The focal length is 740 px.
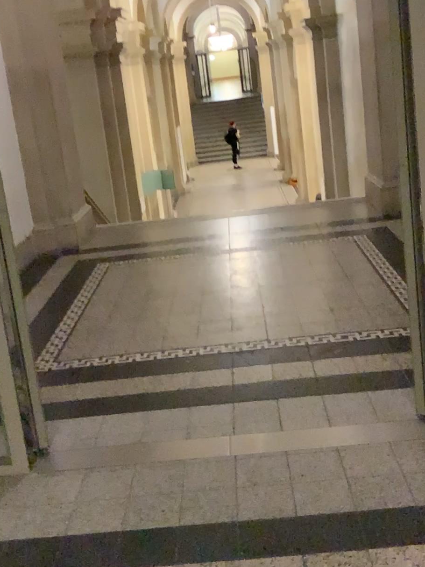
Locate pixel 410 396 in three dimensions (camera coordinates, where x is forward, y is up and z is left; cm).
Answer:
(326, -48, -84)

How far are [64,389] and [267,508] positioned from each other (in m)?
1.44

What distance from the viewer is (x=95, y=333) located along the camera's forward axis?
4483 mm

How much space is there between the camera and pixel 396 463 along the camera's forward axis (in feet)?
9.32

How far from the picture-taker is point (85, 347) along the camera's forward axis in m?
4.27

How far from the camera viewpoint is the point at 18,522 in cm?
272

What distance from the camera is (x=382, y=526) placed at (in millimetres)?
2490

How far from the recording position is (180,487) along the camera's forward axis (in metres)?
2.83

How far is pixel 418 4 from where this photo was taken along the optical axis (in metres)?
2.54

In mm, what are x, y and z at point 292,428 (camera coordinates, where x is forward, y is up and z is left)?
(3190, -599, -330)

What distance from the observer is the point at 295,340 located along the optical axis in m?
4.09

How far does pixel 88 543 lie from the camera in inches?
101

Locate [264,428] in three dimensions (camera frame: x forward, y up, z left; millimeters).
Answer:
(3217, -605, -215)
